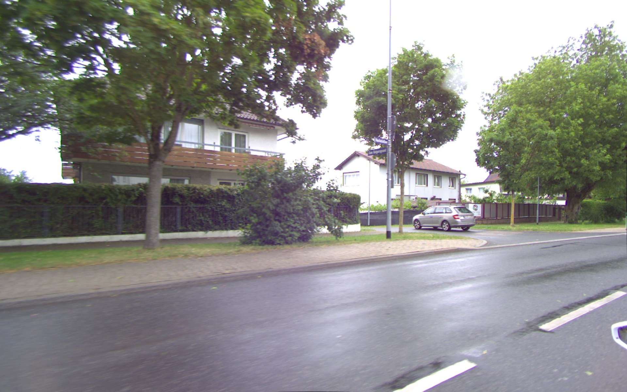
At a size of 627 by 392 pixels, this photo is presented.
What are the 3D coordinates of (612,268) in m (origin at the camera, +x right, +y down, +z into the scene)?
(6.35, 1.45, 6.88)

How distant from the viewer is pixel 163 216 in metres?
12.5

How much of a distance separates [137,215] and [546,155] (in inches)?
1004

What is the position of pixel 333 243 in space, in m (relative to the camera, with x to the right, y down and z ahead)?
(0.47, 1.18, 8.71)

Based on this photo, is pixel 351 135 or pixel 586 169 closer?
pixel 351 135

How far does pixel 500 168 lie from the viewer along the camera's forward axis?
2050 centimetres

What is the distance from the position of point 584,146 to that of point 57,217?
29.7 m

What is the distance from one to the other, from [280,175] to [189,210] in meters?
5.80

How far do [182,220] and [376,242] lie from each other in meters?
7.94

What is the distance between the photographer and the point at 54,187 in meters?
10.2

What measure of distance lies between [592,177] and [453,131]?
19.1 m

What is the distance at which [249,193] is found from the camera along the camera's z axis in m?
9.83

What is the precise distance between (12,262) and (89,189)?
18.2 ft

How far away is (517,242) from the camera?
422 inches

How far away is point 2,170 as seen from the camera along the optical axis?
58860 millimetres

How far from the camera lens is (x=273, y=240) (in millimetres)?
9562

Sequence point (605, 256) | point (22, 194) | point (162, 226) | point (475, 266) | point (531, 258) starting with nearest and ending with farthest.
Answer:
point (475, 266) < point (531, 258) < point (605, 256) < point (22, 194) < point (162, 226)

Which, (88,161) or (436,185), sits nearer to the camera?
(88,161)

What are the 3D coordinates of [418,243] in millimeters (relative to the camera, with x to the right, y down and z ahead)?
(2945, 1235, 9250)

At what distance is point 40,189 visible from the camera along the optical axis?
33.1 feet

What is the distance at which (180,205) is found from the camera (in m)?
13.2

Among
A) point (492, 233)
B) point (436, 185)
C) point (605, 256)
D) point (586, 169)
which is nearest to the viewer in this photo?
point (605, 256)

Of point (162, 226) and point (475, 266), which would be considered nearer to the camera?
point (475, 266)
